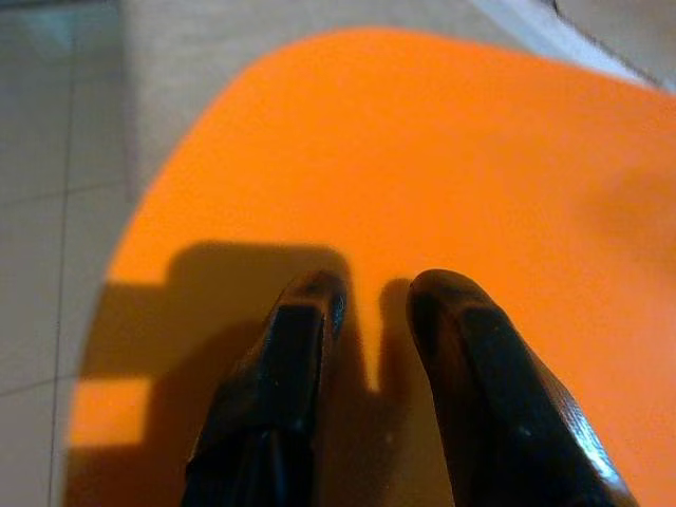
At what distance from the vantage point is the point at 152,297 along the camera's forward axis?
0.351 ft

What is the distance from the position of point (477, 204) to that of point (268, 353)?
9.5 cm

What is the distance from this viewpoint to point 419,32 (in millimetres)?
216

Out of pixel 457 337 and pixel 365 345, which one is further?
pixel 365 345

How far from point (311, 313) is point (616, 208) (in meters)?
0.12

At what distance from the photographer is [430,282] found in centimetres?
9.2

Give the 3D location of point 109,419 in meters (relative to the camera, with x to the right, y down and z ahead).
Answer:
(-0.050, 0.036, 0.091)

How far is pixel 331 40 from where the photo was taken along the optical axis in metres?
0.17

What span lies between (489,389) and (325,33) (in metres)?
0.20

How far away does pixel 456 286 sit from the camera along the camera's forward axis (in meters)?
0.09

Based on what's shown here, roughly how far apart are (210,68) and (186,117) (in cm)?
3.9

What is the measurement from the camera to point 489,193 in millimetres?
139

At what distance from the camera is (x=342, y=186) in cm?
13.3

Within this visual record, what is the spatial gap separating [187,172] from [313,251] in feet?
0.15

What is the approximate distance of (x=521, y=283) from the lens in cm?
12.2

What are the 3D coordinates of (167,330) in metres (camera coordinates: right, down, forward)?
(-0.043, 0.019, 0.103)

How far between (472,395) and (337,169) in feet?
0.30

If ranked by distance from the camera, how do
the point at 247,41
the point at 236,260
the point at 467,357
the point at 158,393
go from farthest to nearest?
the point at 247,41 > the point at 236,260 > the point at 158,393 > the point at 467,357

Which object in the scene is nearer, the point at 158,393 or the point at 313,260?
the point at 158,393

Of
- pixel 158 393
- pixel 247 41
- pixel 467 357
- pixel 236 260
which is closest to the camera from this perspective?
pixel 467 357

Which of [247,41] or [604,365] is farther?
[247,41]

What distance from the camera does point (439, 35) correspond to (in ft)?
0.71

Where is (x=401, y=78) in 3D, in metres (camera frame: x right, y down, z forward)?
(0.024, -0.069, 0.164)
